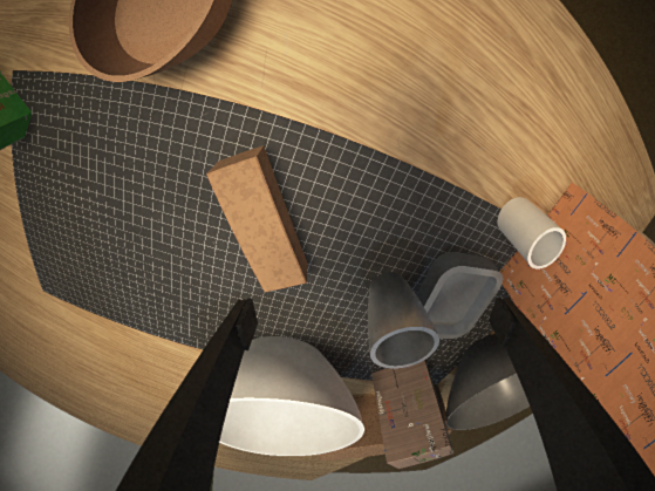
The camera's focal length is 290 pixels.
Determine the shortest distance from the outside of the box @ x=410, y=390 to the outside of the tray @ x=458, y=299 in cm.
5.1 cm.
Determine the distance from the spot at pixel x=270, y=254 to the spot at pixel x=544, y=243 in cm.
19.0 cm.
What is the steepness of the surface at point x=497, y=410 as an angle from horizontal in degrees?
70°.
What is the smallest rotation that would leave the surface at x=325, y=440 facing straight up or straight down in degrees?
79°.
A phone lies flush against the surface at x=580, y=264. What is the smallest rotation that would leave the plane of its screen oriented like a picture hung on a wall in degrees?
0°.
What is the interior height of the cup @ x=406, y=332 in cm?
5.7 cm.
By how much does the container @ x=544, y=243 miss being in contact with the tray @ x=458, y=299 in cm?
2.5 cm.
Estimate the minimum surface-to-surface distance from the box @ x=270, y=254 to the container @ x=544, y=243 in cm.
14.4 cm.
